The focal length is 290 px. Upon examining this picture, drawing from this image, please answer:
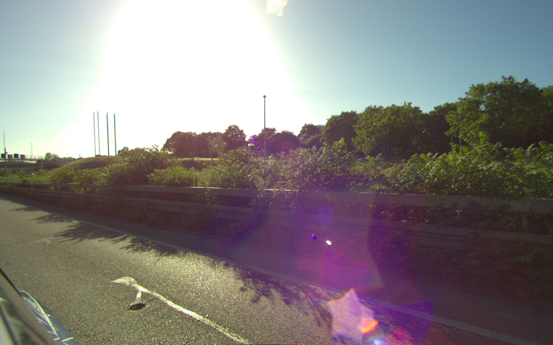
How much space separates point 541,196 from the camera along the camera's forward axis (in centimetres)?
356

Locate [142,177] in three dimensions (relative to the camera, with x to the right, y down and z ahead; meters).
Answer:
(-5.32, 0.25, 11.76)

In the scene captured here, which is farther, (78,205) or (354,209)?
(78,205)

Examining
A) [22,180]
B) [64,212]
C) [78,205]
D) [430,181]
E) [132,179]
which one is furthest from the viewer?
[22,180]

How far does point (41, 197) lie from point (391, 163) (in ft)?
70.1

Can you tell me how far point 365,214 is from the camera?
5726 mm

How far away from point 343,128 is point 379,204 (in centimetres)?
7184

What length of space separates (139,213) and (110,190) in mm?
1816

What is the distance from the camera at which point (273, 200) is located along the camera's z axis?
6559mm

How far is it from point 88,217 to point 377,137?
49.1 meters

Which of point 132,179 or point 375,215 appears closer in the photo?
point 375,215

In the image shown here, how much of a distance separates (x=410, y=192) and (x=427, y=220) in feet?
1.56

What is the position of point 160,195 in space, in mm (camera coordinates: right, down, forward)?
(-3880, 825, 10013)

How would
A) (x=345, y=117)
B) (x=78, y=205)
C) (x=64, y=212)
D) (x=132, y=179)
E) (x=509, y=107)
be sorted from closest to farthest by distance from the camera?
(x=132, y=179) → (x=64, y=212) → (x=78, y=205) → (x=509, y=107) → (x=345, y=117)

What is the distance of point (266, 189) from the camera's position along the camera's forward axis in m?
6.37

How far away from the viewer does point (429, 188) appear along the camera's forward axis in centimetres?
455

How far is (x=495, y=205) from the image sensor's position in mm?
3742

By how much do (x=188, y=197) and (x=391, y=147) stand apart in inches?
1889

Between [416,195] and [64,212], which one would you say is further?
[64,212]

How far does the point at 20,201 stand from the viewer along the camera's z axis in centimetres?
1939

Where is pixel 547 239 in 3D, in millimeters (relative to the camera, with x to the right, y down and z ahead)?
(3198, 767, 3340)

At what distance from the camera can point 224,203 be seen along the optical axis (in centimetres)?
751

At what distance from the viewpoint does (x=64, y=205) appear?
14.4m
